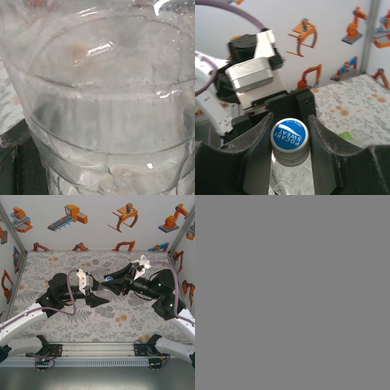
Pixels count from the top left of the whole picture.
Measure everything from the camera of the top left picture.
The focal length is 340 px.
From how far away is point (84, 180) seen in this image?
90mm

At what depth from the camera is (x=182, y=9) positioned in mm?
75

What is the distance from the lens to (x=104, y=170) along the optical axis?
86mm

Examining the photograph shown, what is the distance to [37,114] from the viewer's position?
0.291 ft

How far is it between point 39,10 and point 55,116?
0.03 metres

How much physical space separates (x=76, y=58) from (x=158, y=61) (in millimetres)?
18

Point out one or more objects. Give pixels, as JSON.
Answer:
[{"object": "plain clear bottle", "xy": [116, 61]}]

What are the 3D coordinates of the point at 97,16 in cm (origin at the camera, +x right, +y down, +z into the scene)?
(0.0, -1.8, 7.5)

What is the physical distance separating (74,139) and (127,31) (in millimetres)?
30

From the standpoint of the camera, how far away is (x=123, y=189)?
0.09m

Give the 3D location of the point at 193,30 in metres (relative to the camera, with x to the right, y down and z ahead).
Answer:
(0.022, -0.016, 0.077)

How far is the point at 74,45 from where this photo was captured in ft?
0.25

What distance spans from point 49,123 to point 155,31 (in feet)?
0.11

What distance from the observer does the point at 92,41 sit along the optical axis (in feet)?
0.25

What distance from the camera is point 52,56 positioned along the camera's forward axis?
3.11 inches
